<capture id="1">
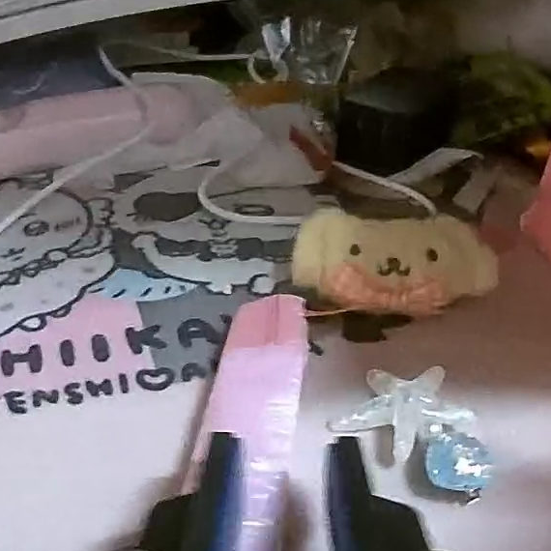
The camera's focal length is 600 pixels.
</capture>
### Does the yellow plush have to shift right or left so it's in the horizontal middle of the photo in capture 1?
Left.

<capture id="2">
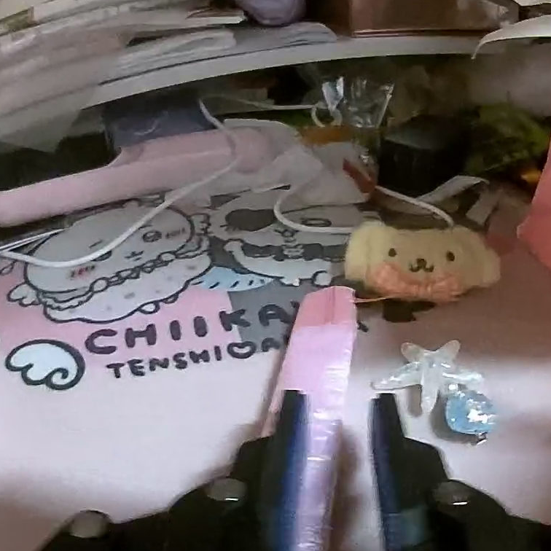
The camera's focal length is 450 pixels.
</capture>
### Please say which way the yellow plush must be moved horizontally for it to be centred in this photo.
Left.

